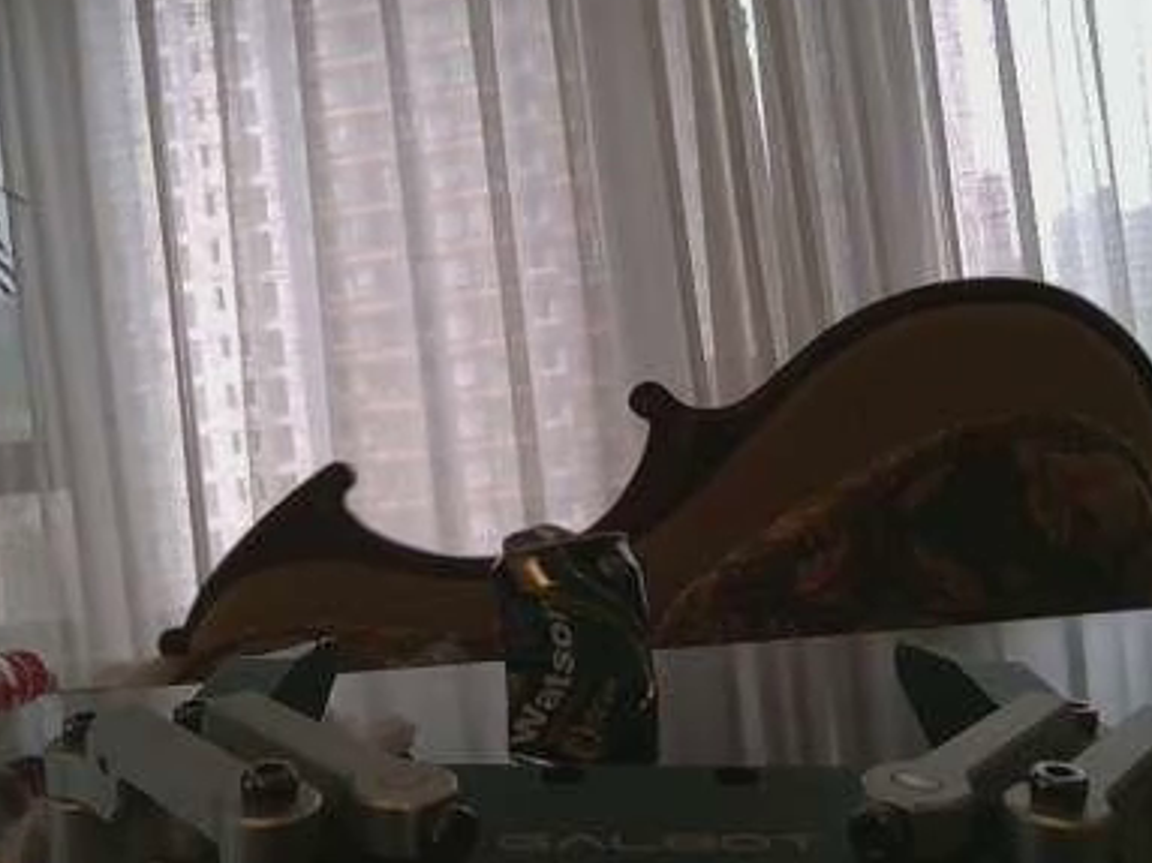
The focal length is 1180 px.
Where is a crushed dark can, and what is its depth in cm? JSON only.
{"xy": [572, 611], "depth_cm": 43.5}
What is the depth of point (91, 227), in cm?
266.1
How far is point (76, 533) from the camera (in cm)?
266.9
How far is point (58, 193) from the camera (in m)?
2.67
